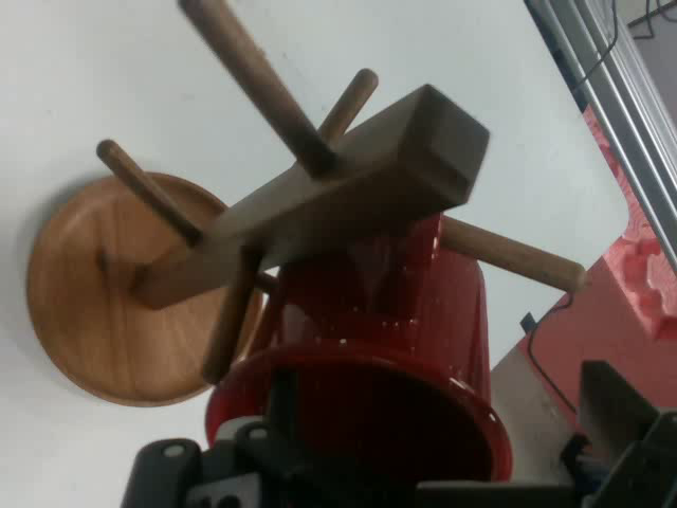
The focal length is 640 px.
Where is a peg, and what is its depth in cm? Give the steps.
Location: (514, 257)
Edges: (445, 231), (582, 281)
Apparent size = √((582 − 445)² + (281 − 231)²) = 146 px
True size ≈ 4.3 cm
Distance = focal length × true size / apparent size = 640 × 4.3 / 146 = 18.8 cm
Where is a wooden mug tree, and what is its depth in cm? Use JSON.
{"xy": [349, 191], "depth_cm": 16.7}
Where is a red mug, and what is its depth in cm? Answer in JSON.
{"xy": [412, 306], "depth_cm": 20.4}
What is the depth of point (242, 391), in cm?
19.1
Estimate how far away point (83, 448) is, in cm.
39.0
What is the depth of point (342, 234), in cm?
19.5
